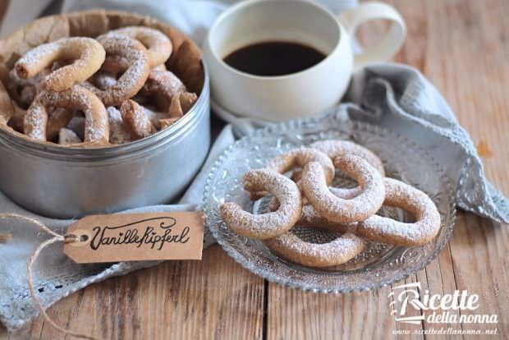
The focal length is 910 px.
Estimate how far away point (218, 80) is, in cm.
60.8
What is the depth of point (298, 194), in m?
0.524
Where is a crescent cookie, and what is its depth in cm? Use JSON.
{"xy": [316, 250], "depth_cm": 51.0}
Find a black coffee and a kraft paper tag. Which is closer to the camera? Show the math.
Black coffee: at (274, 58), depth ≈ 64.0 cm
Kraft paper tag: at (135, 237), depth ≈ 52.9 cm
Comparison: 52.9 < 64.0
Closer to the camera: kraft paper tag
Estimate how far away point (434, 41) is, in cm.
70.5
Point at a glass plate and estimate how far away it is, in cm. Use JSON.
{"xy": [376, 253], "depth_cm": 53.1}
